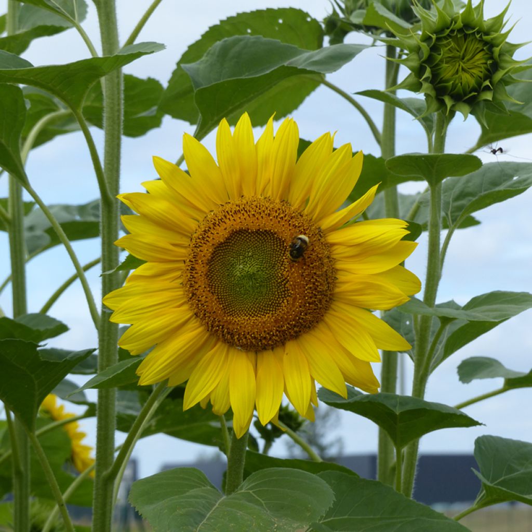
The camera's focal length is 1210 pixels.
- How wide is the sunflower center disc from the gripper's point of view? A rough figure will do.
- Approximately 8 centimetres.
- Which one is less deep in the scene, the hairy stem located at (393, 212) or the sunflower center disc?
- Going with the sunflower center disc.
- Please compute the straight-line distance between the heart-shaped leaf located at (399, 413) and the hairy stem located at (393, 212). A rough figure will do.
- It comes to 20 centimetres.
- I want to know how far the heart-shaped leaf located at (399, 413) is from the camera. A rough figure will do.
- 67 centimetres from the camera.
